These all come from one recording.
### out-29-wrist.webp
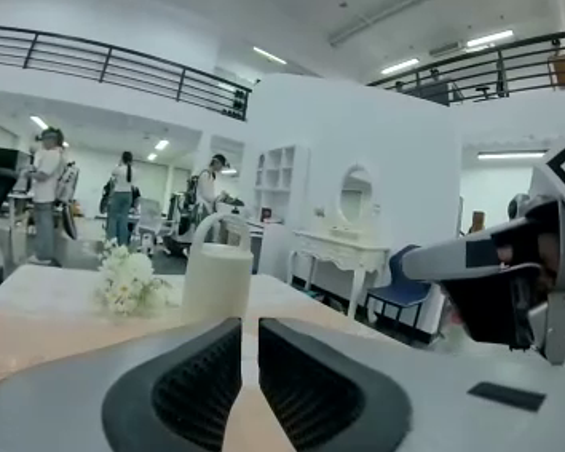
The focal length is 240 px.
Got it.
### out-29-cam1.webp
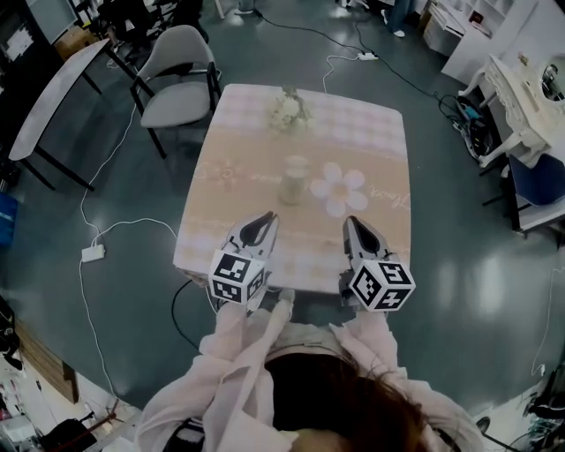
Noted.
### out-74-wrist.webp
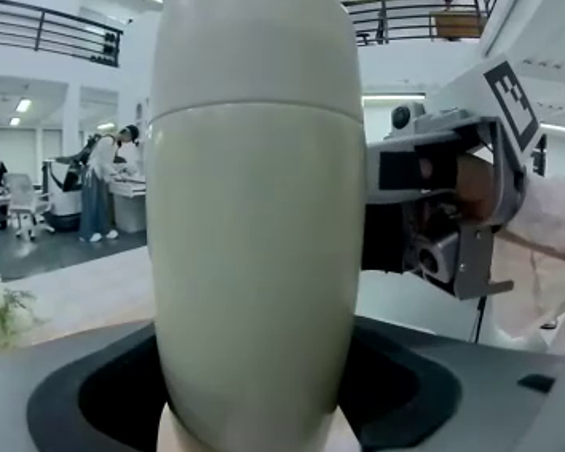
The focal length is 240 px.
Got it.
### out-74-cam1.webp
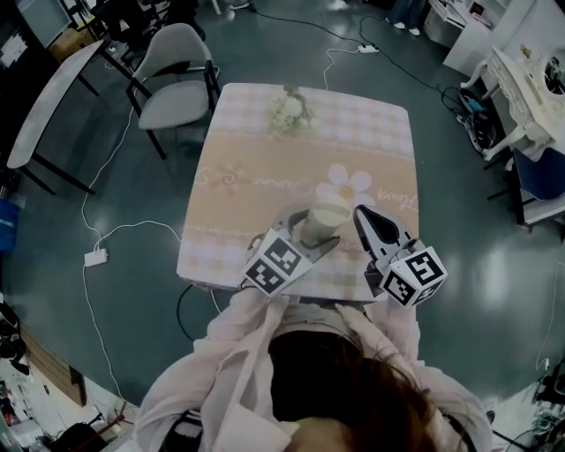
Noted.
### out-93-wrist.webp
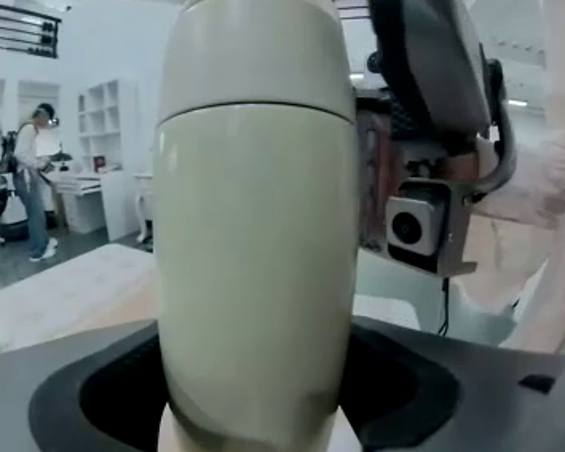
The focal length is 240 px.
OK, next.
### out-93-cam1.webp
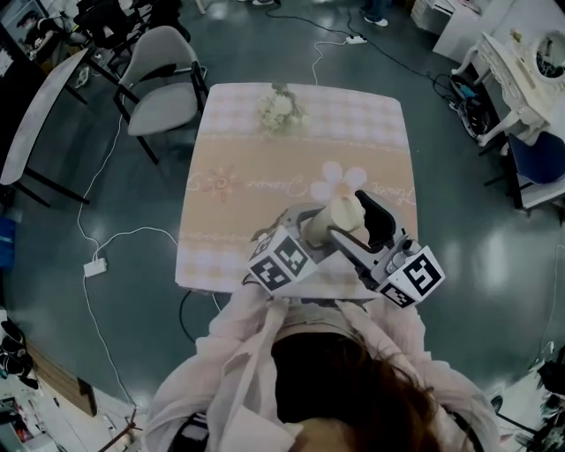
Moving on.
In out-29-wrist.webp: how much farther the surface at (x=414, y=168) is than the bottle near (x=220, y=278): 2.0 m
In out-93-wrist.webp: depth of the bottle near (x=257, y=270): 0.1 m
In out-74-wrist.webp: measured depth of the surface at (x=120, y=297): 0.4 m
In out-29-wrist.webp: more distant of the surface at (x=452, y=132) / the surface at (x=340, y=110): the surface at (x=340, y=110)
